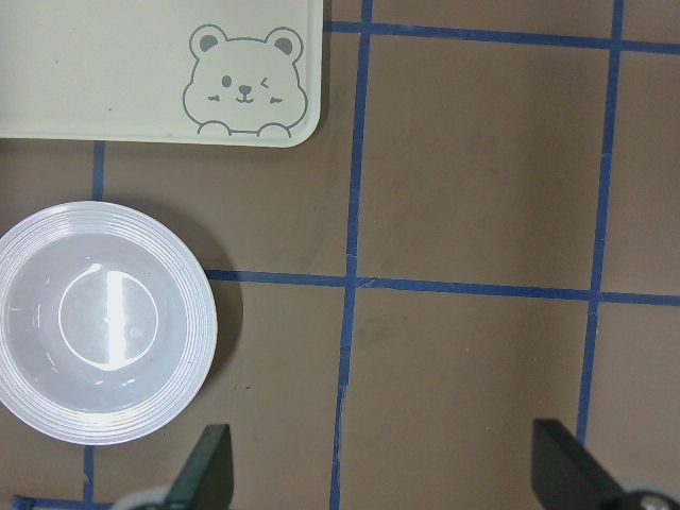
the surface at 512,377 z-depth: 48 cm
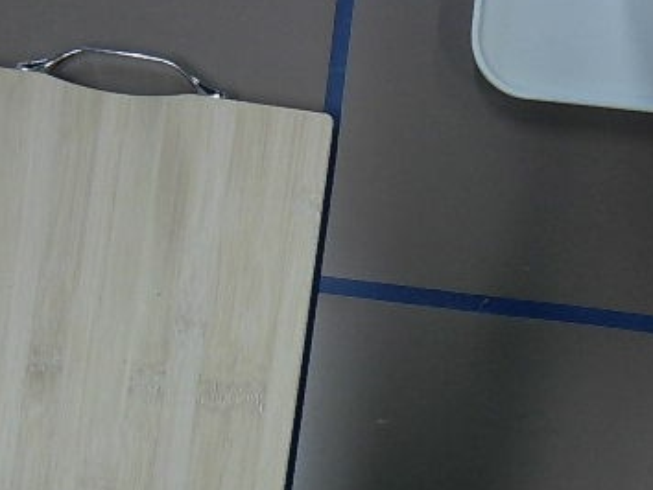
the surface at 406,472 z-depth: 48 cm
